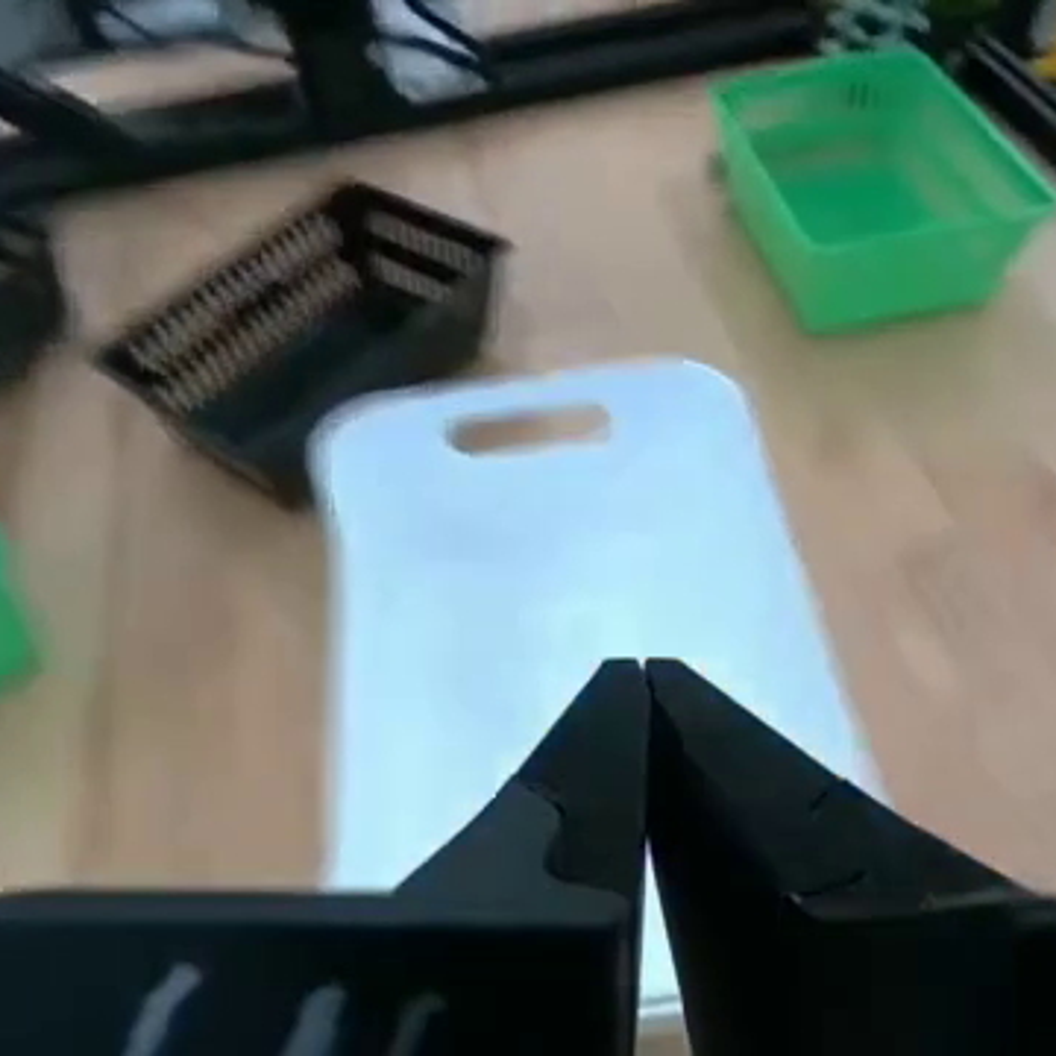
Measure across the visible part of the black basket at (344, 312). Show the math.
Physical size: about 15.1 cm
Opposite edges: (187, 439), (451, 220)
Size in pixels = sqrt((451 - 187)^2 + (439 - 220)^2) = 343 px
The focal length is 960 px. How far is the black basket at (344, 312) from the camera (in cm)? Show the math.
Depth = focal length * physical size / size in pixels = 960 * 15.1 / 343 = 42.3 cm
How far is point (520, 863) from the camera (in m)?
0.061
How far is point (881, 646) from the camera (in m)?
0.333
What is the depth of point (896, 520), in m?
0.365
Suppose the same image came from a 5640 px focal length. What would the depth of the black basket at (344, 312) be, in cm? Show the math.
Depth = focal length * physical size / size in pixels = 5640 * 15.1 / 343 = 248.3 cm
